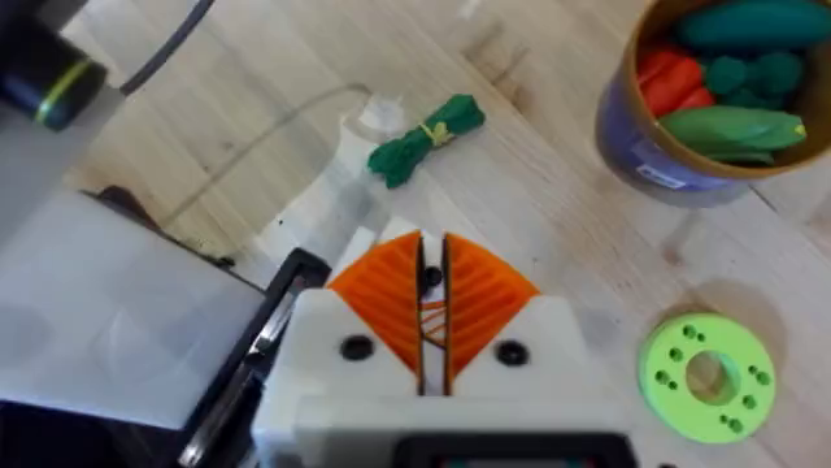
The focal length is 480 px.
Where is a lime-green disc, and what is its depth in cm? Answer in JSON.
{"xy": [717, 417], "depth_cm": 33.2}
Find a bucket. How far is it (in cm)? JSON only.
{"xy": [639, 147], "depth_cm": 31.9}
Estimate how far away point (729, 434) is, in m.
0.330
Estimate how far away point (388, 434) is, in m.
0.092
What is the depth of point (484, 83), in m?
0.400
